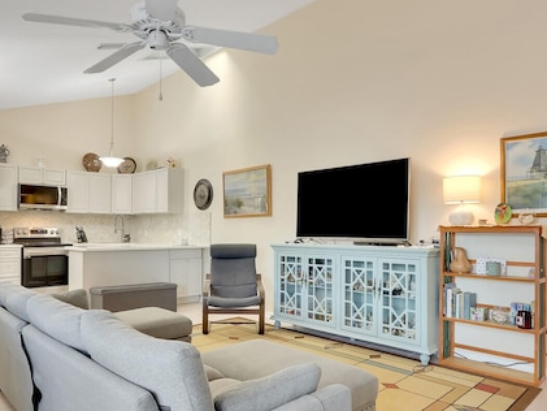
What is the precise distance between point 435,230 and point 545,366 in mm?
1350

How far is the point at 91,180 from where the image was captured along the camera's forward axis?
25.1ft

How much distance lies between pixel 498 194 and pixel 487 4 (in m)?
1.64

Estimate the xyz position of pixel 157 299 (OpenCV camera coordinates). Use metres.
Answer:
(-1.42, 1.15, 5.23)

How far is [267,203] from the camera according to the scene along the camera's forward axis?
19.1 feet

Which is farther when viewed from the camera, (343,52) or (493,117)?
(343,52)

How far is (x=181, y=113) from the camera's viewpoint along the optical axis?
7.26m

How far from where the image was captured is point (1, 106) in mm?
6576

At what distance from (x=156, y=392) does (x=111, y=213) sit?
23.5ft

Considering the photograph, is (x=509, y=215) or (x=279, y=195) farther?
(x=279, y=195)

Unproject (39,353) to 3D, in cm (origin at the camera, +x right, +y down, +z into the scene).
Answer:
(-109, 69, 193)

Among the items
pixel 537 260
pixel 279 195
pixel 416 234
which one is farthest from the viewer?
pixel 279 195

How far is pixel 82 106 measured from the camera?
7853 millimetres

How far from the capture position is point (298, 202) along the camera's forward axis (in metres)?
5.35

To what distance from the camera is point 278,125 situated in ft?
18.8

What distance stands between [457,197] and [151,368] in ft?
10.8

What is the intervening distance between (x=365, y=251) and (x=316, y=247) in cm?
59

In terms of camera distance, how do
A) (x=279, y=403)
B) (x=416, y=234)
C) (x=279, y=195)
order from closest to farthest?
(x=279, y=403) → (x=416, y=234) → (x=279, y=195)

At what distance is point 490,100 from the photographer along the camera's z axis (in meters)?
4.05

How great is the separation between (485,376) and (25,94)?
6630mm

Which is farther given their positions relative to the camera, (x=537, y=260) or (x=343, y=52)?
(x=343, y=52)

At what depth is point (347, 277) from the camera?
454 centimetres

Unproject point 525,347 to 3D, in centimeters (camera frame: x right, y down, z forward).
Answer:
(205, 117, 386)
